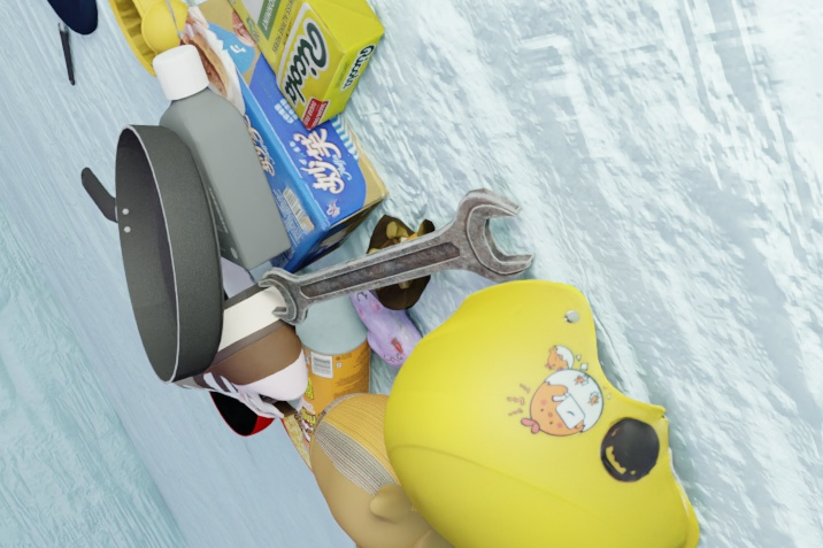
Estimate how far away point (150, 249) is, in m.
0.88
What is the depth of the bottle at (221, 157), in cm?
85.3
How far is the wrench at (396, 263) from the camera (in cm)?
78.0
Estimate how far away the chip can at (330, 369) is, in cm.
107.1
